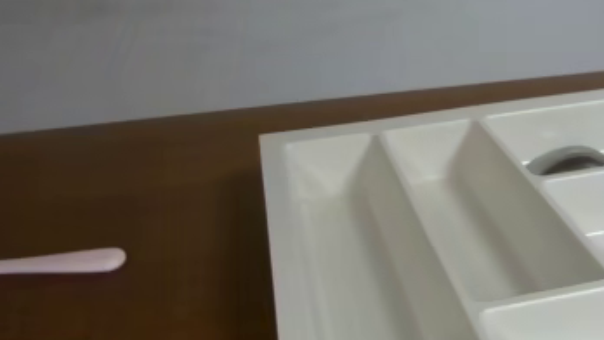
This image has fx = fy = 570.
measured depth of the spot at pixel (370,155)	43.5 centimeters
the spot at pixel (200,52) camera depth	59.3 centimeters
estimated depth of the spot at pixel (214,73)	60.5 centimeters
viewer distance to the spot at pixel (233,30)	58.4 centimeters
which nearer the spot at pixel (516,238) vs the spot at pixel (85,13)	the spot at pixel (516,238)
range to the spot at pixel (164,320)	35.6 centimeters
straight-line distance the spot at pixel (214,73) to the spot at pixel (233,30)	5.1 centimeters
